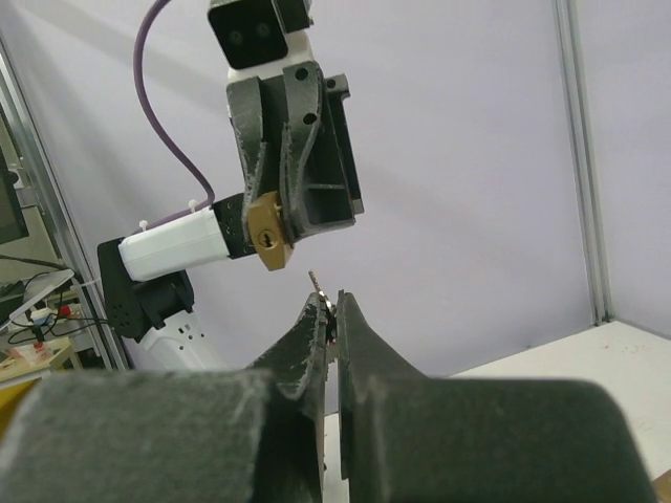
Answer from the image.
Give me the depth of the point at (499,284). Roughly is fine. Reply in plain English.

From the viewpoint of this photo, the point at (499,284) is 89 centimeters away.

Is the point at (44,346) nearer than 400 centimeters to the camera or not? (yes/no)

Yes.

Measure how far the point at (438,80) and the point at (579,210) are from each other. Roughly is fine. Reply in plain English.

A string stretched from the point at (438,80) to the point at (579,210) would measure 43 centimeters.

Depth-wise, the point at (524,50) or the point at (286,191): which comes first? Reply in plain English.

Between the point at (524,50) and the point at (286,191), the lens is nearest to the point at (286,191).

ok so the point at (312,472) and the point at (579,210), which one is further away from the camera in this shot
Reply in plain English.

Of the pair the point at (312,472) and the point at (579,210), the one farther out is the point at (579,210).

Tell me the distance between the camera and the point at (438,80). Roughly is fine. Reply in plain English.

The photo places the point at (438,80) at a depth of 79 centimeters.

